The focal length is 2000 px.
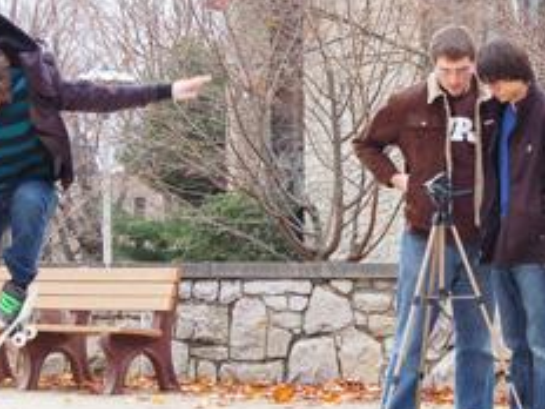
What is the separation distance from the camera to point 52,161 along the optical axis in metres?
8.93

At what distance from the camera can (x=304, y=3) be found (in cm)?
1645

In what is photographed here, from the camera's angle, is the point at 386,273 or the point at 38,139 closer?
the point at 38,139

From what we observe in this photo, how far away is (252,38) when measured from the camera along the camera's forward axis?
17.4 m

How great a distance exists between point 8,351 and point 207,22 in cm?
341

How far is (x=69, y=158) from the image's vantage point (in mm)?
8881

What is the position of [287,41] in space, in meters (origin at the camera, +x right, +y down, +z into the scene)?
(0.13, -1.41, 17.29)

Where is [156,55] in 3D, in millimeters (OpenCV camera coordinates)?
(-1082, -1390, 18662)

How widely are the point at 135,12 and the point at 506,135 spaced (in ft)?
30.8

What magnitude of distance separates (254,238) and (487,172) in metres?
10.5

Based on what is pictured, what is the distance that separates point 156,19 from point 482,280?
28.2 ft

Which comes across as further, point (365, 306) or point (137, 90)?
point (365, 306)

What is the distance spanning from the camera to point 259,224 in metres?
21.6

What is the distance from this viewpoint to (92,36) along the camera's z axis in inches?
801

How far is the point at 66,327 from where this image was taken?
15686 millimetres

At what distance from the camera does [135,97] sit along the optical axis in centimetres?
873

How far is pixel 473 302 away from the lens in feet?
33.6

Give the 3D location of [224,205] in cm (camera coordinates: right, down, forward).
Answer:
(-52, 1, 2146)

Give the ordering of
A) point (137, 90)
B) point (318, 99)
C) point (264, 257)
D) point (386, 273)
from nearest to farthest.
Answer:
point (137, 90) → point (386, 273) → point (318, 99) → point (264, 257)

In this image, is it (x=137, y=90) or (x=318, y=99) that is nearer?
(x=137, y=90)

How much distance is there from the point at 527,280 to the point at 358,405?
4.18 metres

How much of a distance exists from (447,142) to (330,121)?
7.59m

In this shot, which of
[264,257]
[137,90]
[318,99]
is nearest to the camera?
[137,90]
